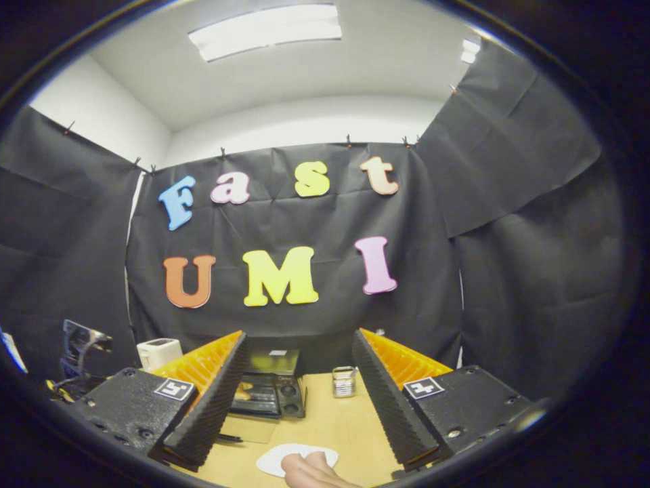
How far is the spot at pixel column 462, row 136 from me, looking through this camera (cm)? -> Roughly 77.6 cm from the viewpoint.
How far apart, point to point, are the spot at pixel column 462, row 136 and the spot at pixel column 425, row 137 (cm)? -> I'd say 37.7 cm.
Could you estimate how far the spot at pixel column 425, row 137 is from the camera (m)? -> Close to 1.113 m.
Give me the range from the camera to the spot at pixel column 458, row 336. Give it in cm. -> Around 85.4 cm.
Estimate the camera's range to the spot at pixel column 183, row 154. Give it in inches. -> It's roughly 74.9 in from the lens.
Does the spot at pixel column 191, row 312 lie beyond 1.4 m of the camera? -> No.
